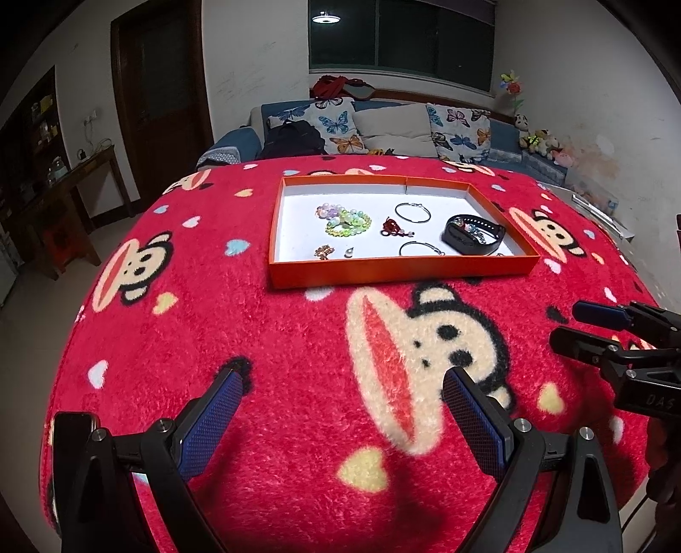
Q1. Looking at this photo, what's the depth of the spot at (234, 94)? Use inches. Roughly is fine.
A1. 57 inches

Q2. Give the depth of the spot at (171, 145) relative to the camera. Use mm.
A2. 1496 millimeters

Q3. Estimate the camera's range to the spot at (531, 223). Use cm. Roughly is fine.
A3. 40 centimeters

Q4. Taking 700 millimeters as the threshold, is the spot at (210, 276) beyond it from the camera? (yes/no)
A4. no

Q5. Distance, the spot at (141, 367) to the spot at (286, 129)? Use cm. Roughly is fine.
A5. 179 centimeters

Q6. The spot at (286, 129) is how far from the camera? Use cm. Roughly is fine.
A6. 151 centimeters

